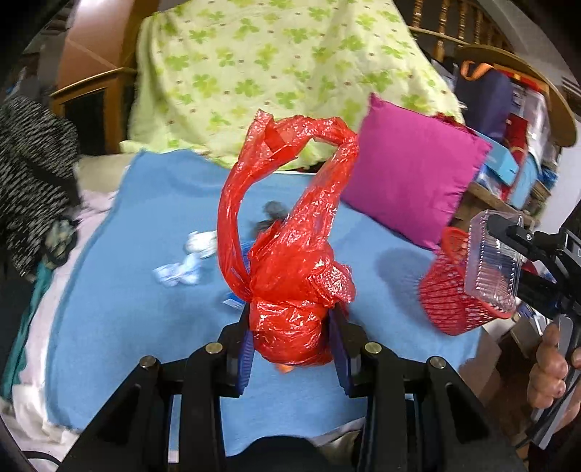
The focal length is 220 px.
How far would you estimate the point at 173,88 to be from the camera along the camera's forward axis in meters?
0.637

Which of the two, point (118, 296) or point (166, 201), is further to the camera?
point (166, 201)

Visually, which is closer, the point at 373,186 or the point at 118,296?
the point at 118,296

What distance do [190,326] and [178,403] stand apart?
0.395 feet

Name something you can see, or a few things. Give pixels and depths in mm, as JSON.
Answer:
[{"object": "red bag", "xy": [291, 320], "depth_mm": 91}]

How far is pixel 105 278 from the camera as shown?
30.2 centimetres

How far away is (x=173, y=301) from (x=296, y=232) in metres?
0.303

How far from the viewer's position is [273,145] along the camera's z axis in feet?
0.282

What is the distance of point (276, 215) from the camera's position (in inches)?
16.45

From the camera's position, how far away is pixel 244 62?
718mm

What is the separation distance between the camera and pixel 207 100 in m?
0.750

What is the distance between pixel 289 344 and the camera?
9.2cm

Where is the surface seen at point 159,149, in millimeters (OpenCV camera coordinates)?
(-584, -445, 796)

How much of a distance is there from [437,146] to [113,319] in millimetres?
765

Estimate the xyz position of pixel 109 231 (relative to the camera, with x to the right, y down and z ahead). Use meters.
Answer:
(-0.426, -0.041, 0.395)

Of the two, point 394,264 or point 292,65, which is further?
point 292,65

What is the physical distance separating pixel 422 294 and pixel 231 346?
1.440 ft

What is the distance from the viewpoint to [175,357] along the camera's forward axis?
9.67 inches
